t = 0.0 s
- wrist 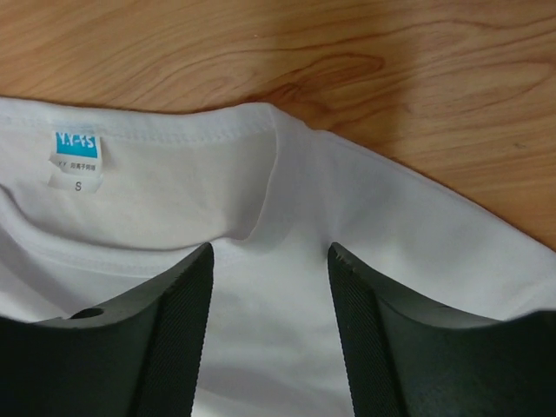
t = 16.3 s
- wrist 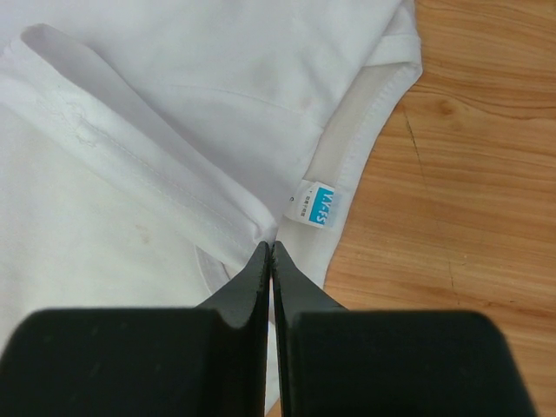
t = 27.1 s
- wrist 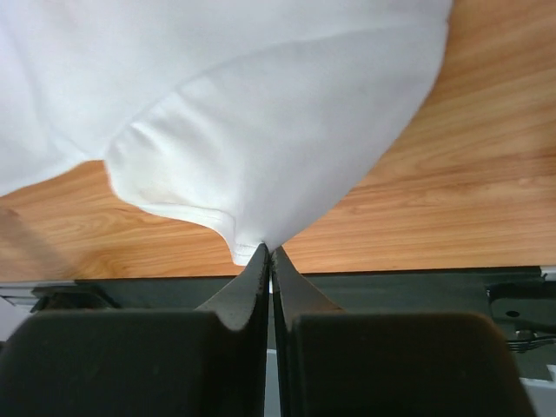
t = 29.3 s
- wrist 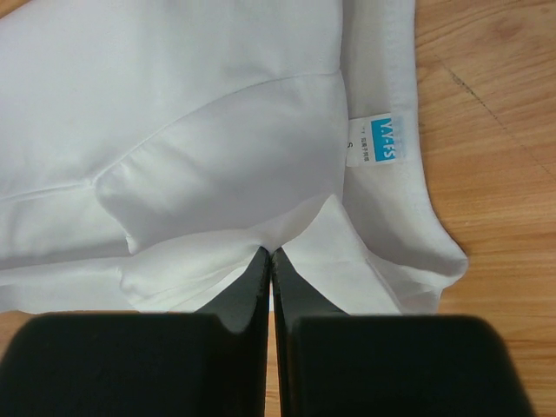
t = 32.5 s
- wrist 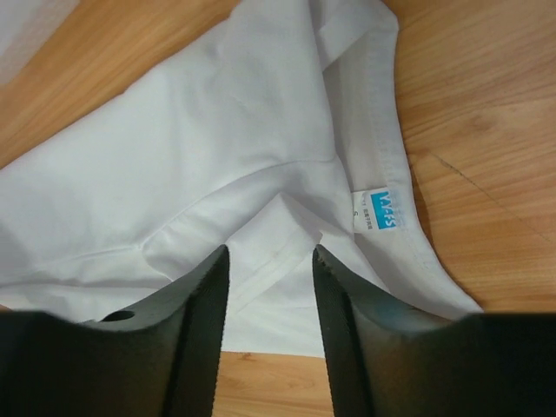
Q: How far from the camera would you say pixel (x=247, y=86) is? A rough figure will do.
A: Around 178 millimetres.
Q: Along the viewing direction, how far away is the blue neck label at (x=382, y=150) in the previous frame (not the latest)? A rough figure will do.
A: Around 174 millimetres.
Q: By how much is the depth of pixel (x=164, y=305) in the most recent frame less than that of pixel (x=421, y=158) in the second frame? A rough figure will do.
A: 116 millimetres.
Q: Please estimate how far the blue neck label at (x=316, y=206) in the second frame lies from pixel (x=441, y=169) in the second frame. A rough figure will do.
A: Around 79 millimetres.
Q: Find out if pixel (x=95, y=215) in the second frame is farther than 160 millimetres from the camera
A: Yes.
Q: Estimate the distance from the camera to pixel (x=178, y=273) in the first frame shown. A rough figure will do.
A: Around 108 millimetres.
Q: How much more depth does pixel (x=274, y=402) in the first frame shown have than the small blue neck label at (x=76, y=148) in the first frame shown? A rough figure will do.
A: Around 77 millimetres.
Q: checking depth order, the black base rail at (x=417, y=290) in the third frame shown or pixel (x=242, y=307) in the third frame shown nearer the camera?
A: Pixel (x=242, y=307) in the third frame shown.
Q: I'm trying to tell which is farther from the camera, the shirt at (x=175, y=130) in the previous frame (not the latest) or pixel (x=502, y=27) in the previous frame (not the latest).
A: The shirt at (x=175, y=130) in the previous frame (not the latest).
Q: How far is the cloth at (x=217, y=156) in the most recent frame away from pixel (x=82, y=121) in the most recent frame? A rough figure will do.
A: Around 108 millimetres.
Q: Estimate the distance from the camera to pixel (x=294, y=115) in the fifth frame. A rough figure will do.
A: Around 177 millimetres.
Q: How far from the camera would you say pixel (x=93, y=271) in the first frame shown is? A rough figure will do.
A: Around 194 millimetres.
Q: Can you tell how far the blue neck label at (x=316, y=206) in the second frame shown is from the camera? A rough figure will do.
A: Around 194 millimetres.
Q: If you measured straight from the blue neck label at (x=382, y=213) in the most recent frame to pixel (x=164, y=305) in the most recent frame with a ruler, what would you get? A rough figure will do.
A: Around 141 millimetres.
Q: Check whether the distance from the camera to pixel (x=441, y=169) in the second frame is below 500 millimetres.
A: Yes.
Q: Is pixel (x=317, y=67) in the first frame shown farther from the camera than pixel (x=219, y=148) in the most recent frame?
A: No.
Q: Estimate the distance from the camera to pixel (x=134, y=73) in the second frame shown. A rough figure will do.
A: Around 181 millimetres.
